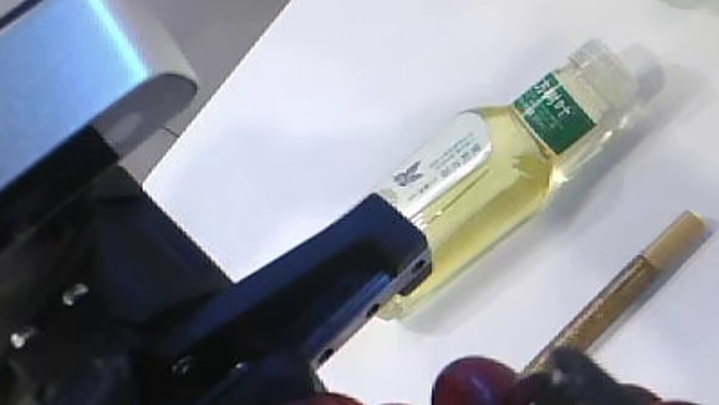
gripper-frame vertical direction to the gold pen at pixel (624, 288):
Down
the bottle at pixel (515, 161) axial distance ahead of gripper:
35.9 cm
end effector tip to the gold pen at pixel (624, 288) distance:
36.6 cm
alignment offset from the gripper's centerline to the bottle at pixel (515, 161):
Right 11.2 cm and down 11.9 cm
